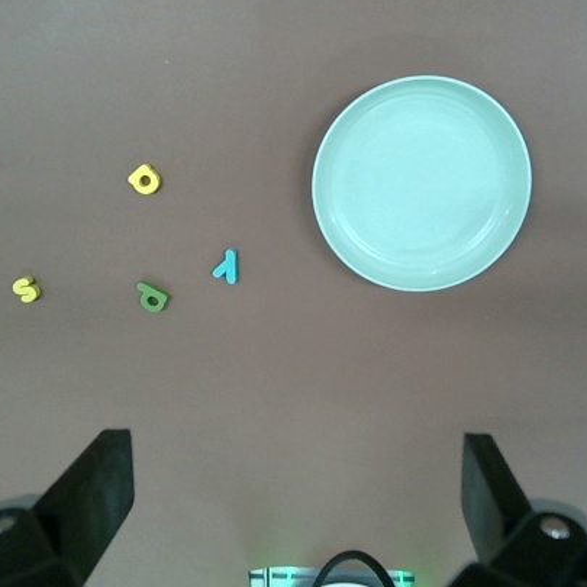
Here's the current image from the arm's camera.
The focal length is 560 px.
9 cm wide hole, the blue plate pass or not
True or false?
False

